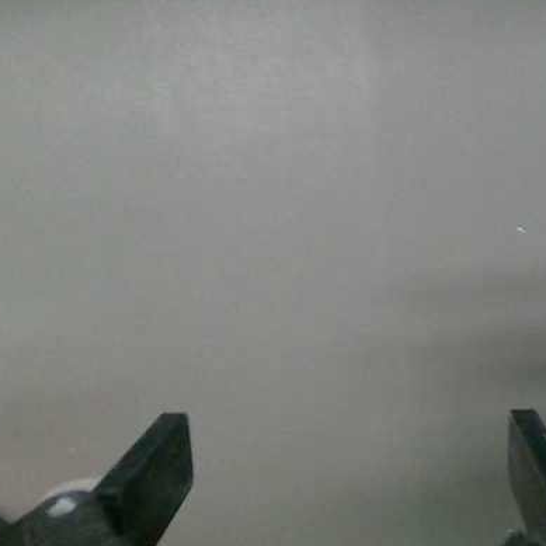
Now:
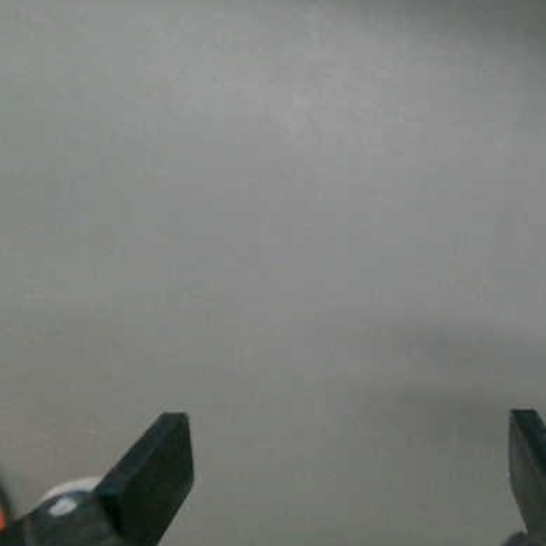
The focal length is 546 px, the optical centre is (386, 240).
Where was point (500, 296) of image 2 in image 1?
[406, 217]
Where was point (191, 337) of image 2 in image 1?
[135, 338]
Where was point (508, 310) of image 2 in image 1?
[418, 228]
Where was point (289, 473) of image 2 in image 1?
[265, 435]
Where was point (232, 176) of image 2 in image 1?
[122, 177]
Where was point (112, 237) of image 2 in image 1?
[32, 268]
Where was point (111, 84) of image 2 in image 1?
out of view
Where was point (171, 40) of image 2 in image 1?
[22, 64]
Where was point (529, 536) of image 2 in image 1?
on the gripper
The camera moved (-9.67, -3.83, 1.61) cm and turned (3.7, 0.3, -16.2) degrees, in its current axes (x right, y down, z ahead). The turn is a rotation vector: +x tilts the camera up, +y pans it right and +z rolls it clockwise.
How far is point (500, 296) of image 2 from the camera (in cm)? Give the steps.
In image 1: (406, 217)
Lens distortion: small
With the camera's turn undone = (406, 217) rotated by (-3.7, -0.3, 16.2) degrees = (404, 258)
Disparity in x = 404 - 500 = -96 px
Pixels from centre = 404 - 386 = 18 px
Depth = (focal length * move right - pixels from centre * move ahead) / disparity = (546 * (-9.67) - 18 * 1.61) / (-96) = (-5279.82 - 28.98) / (-96) = -5308.8 / (-96) = 55.3 cm
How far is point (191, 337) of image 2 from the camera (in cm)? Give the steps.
In image 1: (135, 338)
Lens distortion: small
With the camera's turn undone = (135, 338) rotated by (-3.7, -0.3, 16.2) degrees = (107, 299)
Disparity in x = 107 - 191 = -84 px
Pixels from centre = 107 - 386 = -279 px
Depth = (focal length * move right - pixels from centre * move ahead) / disparity = (546 * (-9.67) - (-279) * 1.61) / (-84) = (-5279.82 - (-449.19)) / (-84) = -4830.63 / (-84) = 57.5 cm
